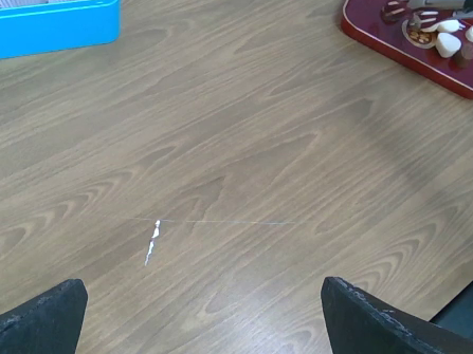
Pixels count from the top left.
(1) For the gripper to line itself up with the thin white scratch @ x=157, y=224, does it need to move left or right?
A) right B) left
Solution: B) left
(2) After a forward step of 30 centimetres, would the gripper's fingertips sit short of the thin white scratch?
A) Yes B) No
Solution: B) No
